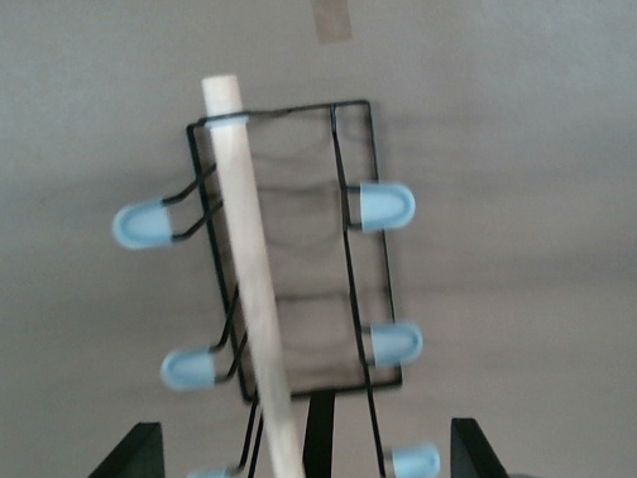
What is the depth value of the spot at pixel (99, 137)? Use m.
0.364

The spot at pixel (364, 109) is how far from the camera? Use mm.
350

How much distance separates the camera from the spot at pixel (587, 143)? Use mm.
348

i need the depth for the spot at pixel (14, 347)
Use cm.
41.3

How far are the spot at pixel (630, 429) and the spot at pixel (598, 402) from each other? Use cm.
4.1

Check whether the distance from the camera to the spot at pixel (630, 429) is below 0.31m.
Nope

